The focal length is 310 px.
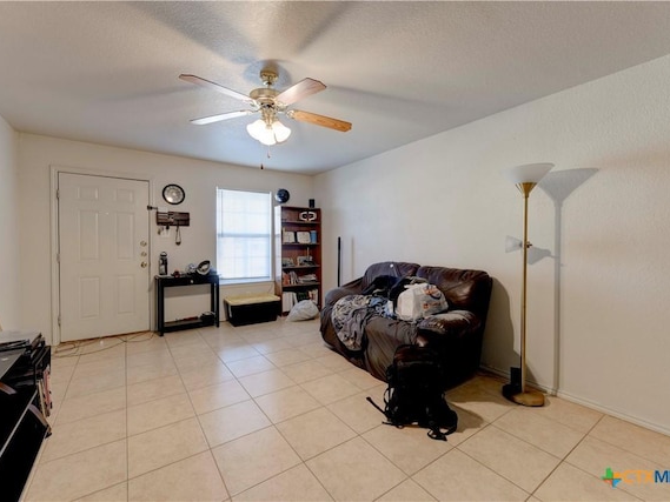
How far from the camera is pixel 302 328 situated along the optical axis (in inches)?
172

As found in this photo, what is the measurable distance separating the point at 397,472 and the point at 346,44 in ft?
8.12

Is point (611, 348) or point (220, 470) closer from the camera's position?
point (220, 470)

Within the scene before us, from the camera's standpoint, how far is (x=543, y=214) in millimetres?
2635

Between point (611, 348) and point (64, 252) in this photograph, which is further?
point (64, 252)

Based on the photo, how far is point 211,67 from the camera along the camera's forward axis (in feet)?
6.77

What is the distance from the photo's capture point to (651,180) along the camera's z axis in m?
2.13

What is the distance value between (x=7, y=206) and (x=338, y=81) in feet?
11.3

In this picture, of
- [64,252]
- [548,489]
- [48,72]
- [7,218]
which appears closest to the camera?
[548,489]

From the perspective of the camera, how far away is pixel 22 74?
2.13 metres

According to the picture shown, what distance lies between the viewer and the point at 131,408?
2238 millimetres

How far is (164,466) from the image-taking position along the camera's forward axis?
5.52 ft

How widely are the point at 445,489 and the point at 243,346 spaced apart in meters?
2.62

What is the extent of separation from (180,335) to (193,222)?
1586 mm

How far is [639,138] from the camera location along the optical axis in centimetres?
217

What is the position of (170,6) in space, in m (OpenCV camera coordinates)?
(-0.84, -1.24, 1.53)

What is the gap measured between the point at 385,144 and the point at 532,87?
1636 millimetres

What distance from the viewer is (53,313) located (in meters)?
3.50

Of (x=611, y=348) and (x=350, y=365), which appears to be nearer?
(x=611, y=348)

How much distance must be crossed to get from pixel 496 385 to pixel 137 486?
8.83 feet

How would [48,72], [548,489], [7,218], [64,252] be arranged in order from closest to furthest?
[548,489] < [48,72] < [7,218] < [64,252]

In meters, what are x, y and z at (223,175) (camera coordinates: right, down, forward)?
(-1.72, -1.15, 4.66)

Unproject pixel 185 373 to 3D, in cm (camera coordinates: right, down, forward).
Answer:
(-141, 115, 285)
